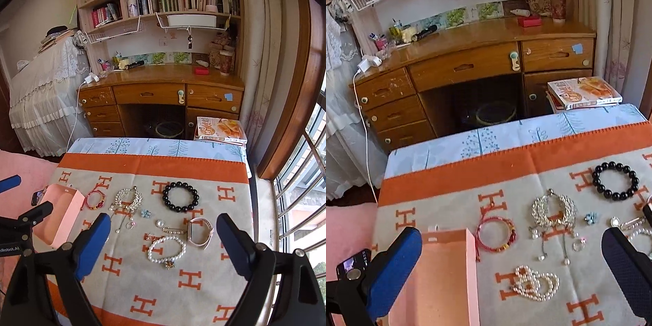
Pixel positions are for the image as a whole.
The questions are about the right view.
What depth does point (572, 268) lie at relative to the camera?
0.271 m

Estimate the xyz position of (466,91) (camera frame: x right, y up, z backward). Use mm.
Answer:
(-140, 438, -1265)

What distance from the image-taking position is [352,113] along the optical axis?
101.4cm

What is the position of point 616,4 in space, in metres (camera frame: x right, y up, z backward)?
(0.495, 0.656, -0.571)

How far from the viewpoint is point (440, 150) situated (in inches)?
19.39

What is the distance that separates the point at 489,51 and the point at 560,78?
349 millimetres

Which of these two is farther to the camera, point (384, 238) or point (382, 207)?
point (382, 207)

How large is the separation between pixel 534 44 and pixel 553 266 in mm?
823

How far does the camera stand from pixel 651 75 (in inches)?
24.36

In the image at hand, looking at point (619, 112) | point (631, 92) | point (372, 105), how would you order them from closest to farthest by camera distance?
point (619, 112)
point (631, 92)
point (372, 105)

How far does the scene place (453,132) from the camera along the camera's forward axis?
4.324 feet

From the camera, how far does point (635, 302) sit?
0.059 meters

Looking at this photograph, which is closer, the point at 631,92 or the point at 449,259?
the point at 449,259

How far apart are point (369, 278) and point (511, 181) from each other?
34.1 cm

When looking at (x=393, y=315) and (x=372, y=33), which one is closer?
(x=393, y=315)

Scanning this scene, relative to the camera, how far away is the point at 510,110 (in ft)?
4.064

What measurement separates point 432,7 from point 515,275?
1424mm

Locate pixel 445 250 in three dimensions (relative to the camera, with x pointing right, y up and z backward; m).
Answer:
(-0.074, -0.144, -0.328)

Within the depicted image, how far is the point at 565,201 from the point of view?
1.129 ft

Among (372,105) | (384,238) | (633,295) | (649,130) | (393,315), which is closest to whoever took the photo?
(633,295)

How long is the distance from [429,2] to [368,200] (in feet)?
4.343

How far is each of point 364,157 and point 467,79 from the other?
750mm

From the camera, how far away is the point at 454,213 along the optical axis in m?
0.375
